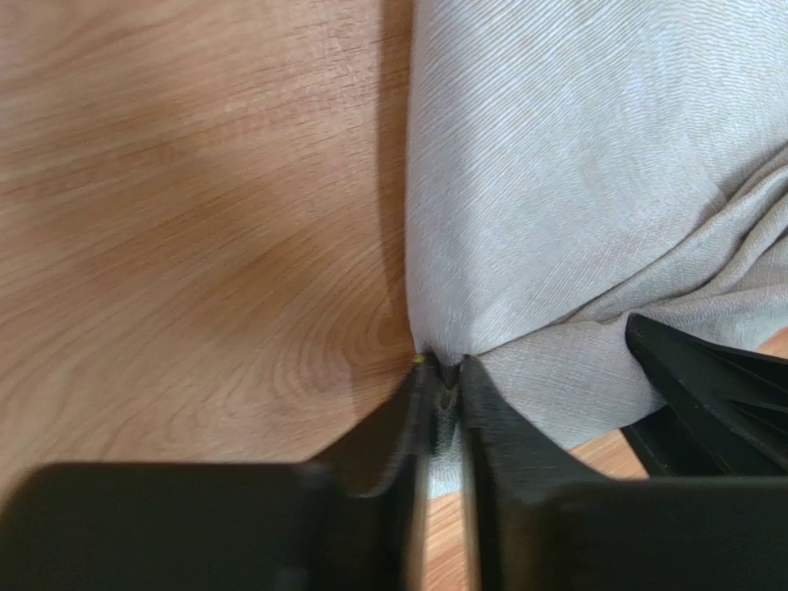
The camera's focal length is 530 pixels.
How far is the cloth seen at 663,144 displaced sideways from the gripper fingers? -> Right: 0.062m
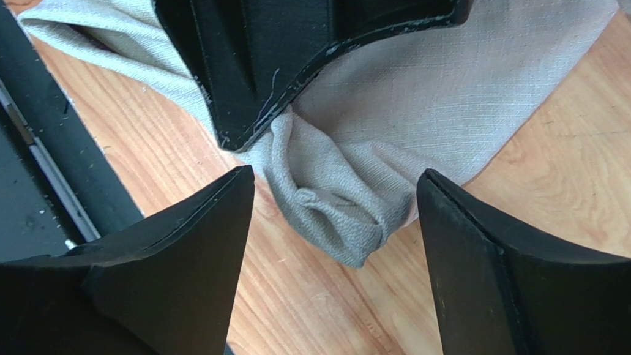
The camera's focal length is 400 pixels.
How far is the cloth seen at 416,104 displaced sideways from the gripper fingers? -> Right: 0.040m
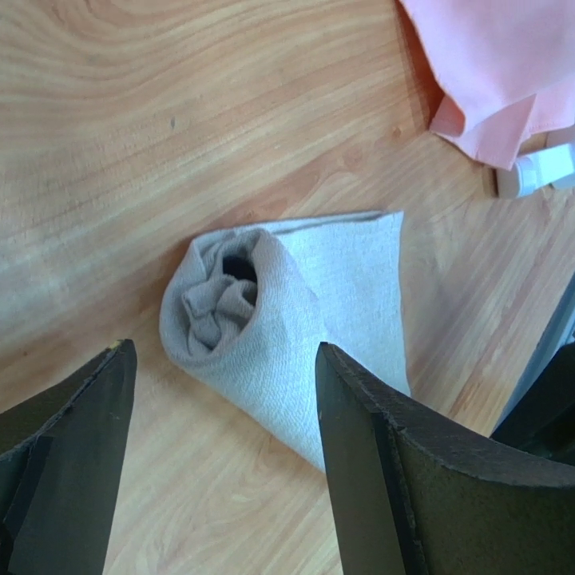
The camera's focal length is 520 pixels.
How far is the cloth seen at 282,286 displaced sideways from the gripper fingers? -> Right: 0.020m
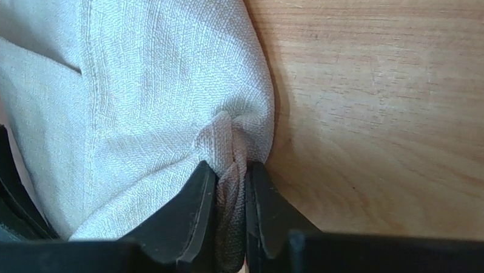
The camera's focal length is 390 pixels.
How far is the cloth seen at 111,21 displaced sideways from the gripper fingers? -> Left: 0.056m
